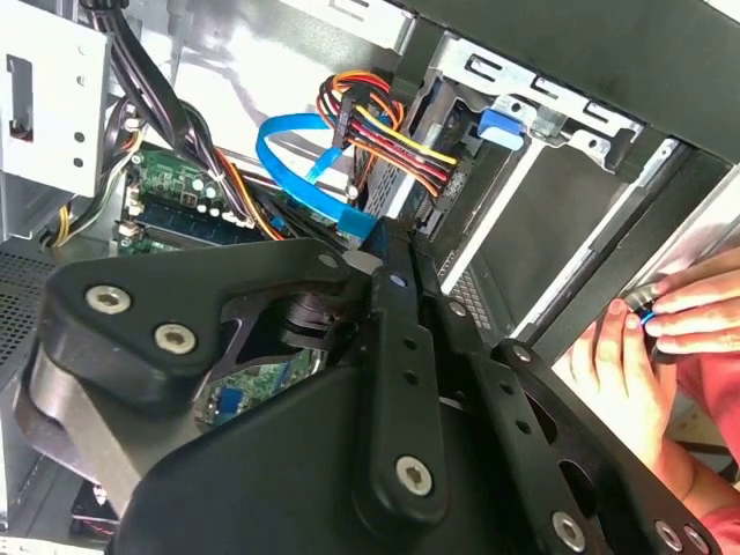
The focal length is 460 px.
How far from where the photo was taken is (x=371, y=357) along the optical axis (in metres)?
0.087

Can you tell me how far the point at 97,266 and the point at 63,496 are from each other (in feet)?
1.196

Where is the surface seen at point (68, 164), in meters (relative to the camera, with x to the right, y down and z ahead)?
(-0.109, -0.041, 0.166)

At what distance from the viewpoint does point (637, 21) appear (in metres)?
0.139

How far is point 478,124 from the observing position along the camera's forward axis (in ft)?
0.574

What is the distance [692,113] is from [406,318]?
134 millimetres

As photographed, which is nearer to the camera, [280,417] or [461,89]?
[280,417]

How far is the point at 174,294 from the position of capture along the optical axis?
0.077 metres

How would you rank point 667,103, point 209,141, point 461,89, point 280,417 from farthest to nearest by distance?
point 209,141 > point 461,89 > point 667,103 > point 280,417

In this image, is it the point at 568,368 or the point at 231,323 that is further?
the point at 568,368

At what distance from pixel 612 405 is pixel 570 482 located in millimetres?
419

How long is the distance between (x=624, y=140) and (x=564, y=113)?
0.094 feet

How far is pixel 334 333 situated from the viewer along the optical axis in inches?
4.48

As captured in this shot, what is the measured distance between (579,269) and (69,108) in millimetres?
208

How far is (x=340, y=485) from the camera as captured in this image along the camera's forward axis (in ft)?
0.212

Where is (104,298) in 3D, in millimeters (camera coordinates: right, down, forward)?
(-40, 4, 70)

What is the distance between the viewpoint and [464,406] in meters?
0.095

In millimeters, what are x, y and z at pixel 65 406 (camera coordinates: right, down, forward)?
(-46, 20, 69)

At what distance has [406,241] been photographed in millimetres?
152

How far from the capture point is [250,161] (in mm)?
338

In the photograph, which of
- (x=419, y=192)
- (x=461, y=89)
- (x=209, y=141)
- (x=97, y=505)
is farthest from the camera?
(x=97, y=505)

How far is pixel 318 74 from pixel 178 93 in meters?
0.096

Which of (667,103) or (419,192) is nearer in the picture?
(667,103)
